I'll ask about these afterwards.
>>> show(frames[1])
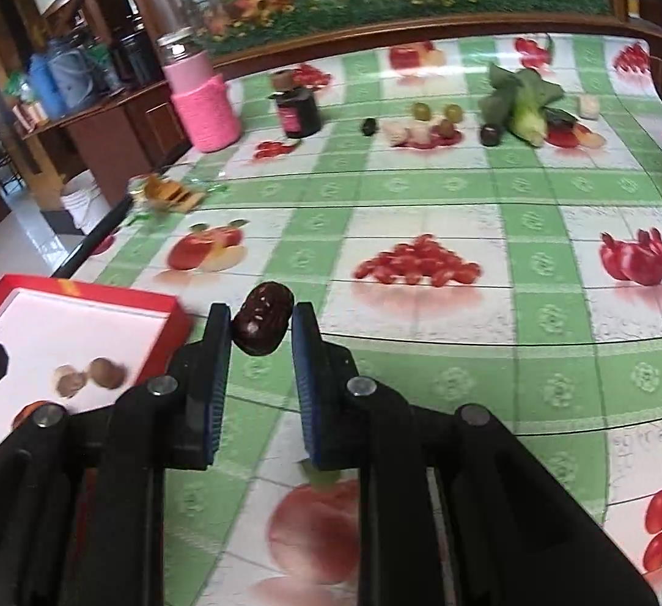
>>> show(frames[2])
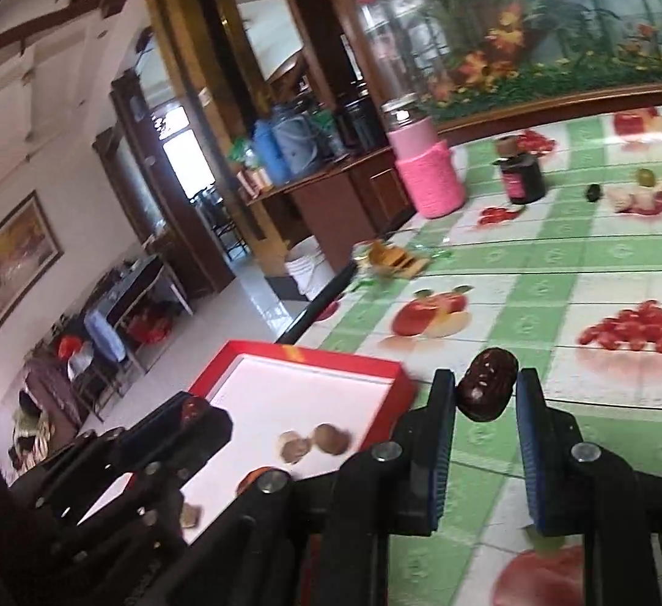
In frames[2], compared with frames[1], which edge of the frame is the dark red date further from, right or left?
Left

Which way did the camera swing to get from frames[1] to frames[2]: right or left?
Left

